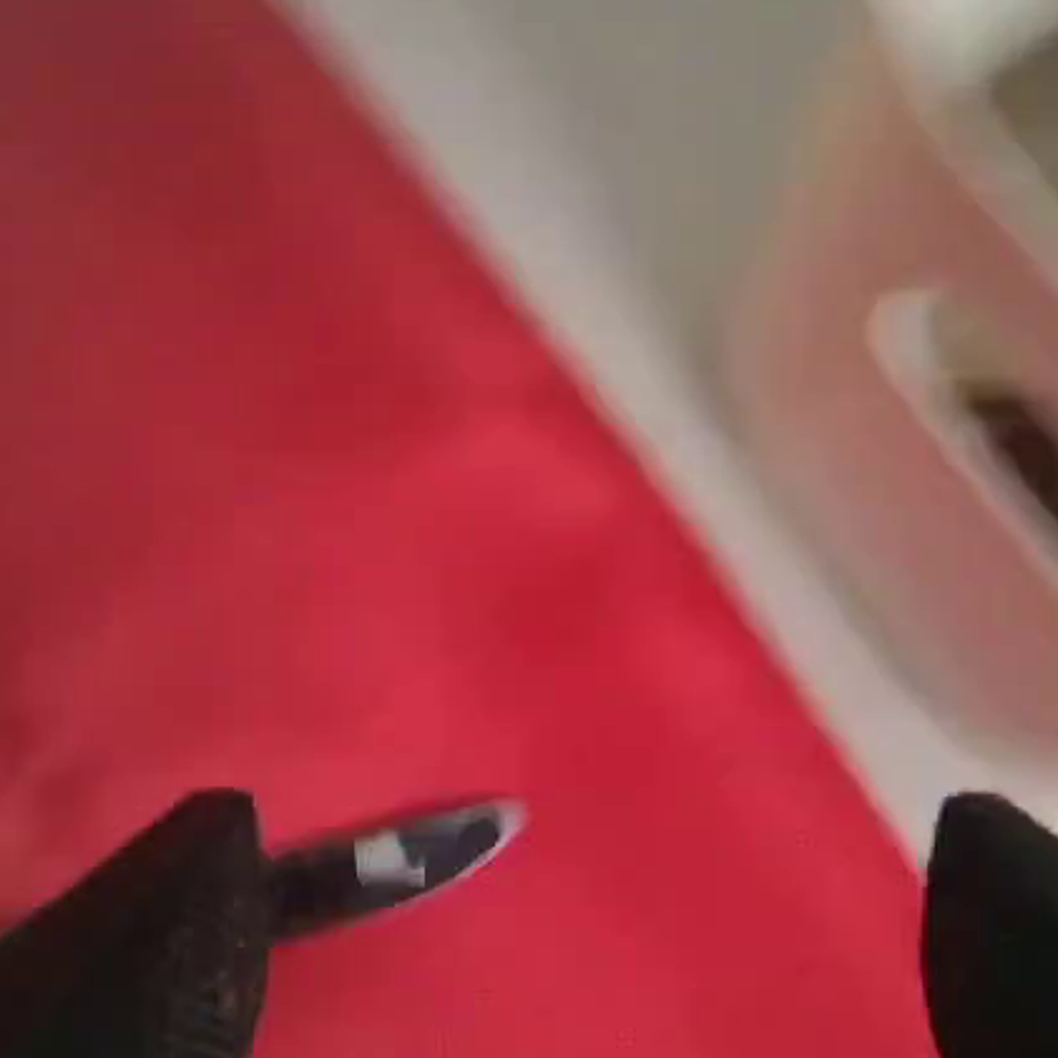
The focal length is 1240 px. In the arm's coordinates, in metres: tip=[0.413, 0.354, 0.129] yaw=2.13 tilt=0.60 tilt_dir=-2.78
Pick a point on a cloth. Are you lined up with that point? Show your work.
Cloth: pixel (197, 478)
Going straight down, the gripper lands at: (489, 849)
Error right in the picture: about -0.065 m
Error up in the picture: about 0.076 m
Picture right, in the arm's axes = (cos(yaw), sin(yaw)) = (cos(2.13), sin(2.13)) = (-0.531, 0.848)
Picture up, in the arm's axes = (-sin(yaw), cos(yaw)) = (-0.848, -0.531)
Move = error right * picture right + error up * picture up = -0.065 * (-0.531, 0.848) + 0.076 * (-0.848, -0.531) = (-0.030, -0.095) m
Goal = tip + move = (0.413, 0.354) + (-0.030, -0.095) = (0.383, 0.259) m
Distance to move = sqrt((-0.030)^2 + (-0.095)^2) = 0.100 m
Lined up (within 0.02 m)? 0.100 >= 0.02, so no
